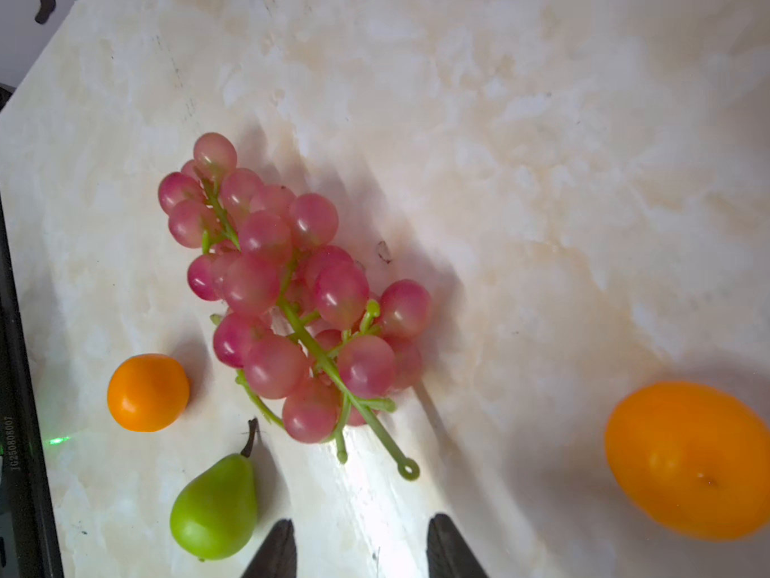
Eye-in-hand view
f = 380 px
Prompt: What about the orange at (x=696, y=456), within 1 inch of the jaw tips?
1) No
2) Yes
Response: 1

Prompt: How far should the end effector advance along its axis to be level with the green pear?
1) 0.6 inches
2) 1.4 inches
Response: 2

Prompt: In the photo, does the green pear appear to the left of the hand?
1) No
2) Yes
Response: 2

